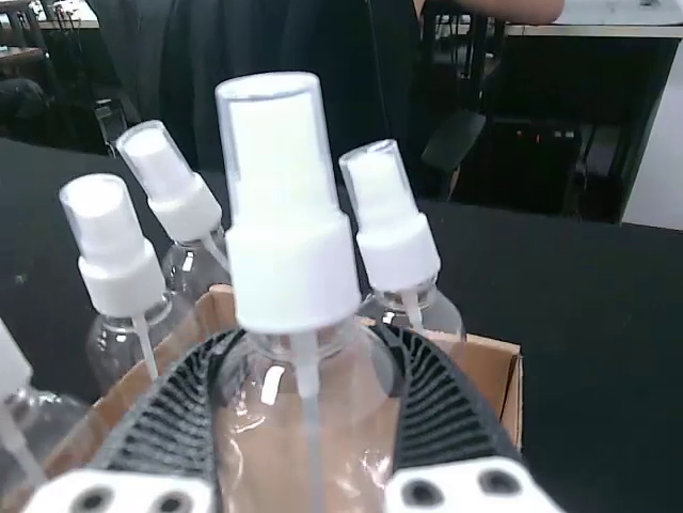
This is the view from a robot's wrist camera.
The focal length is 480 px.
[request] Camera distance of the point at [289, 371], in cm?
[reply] Around 10.1 centimetres
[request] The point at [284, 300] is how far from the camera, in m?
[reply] Around 0.093 metres
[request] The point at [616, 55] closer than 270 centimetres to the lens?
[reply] Yes
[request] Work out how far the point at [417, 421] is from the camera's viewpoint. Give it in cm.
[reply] Around 9.1 centimetres
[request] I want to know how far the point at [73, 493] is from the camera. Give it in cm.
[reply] Around 7.3 centimetres
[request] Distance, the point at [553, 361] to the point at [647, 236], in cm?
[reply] Around 14.0 centimetres
